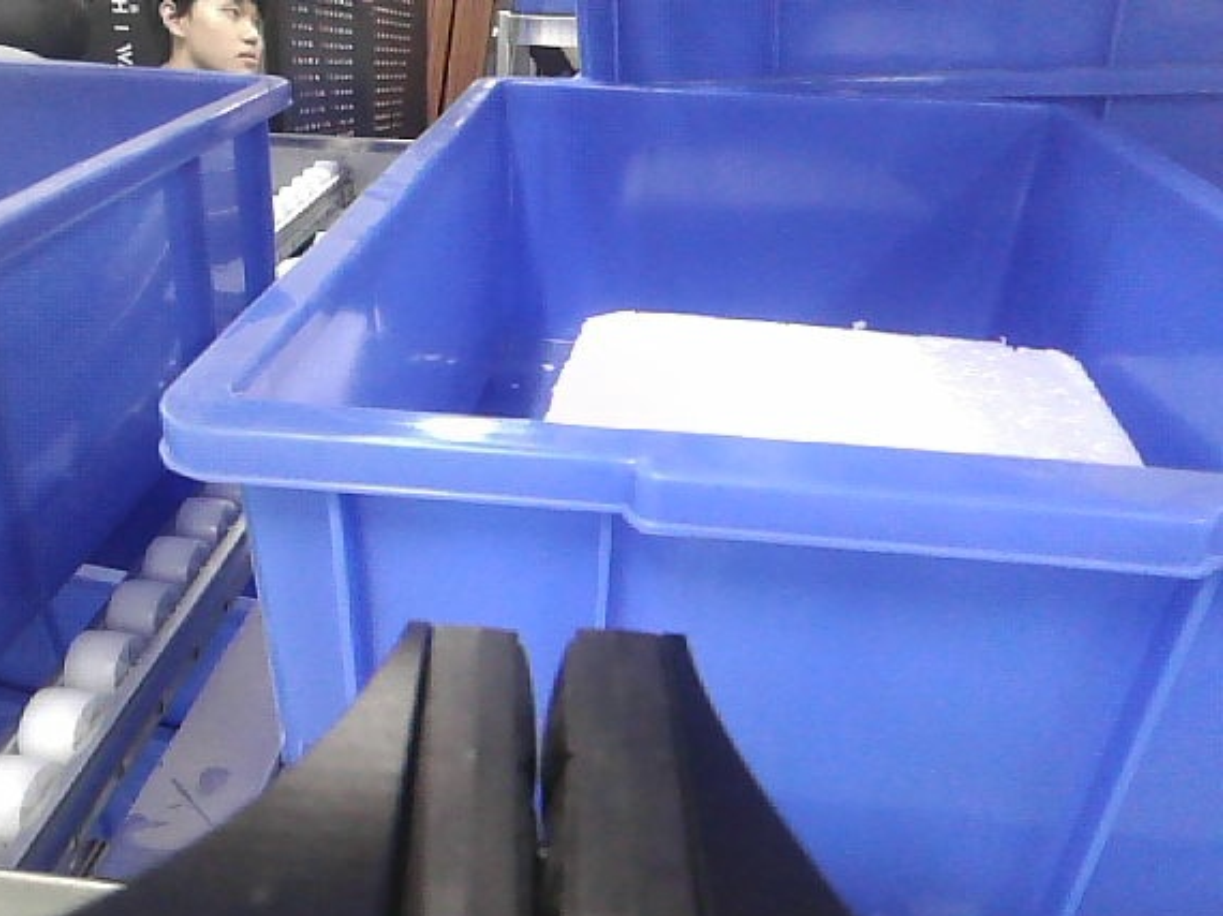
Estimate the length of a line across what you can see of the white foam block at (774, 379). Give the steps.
Real span ≈ 24.1 cm
Endpoints: (566, 364), (1106, 404)
Apparent span = √((1106 - 566)² + (404 - 364)²) = 541 px
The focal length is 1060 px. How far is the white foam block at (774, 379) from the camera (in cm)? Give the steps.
Distance from the camera = focal length × real span / apparent span = 1060 × 24.1 / 541 = 47.2 cm
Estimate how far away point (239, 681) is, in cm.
38.6
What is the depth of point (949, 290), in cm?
65.8
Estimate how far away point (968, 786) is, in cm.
28.9
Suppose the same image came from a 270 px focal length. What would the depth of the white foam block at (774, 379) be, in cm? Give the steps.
Distance from the camera = focal length × real span / apparent span = 270 × 24.1 / 541 = 12.0 cm
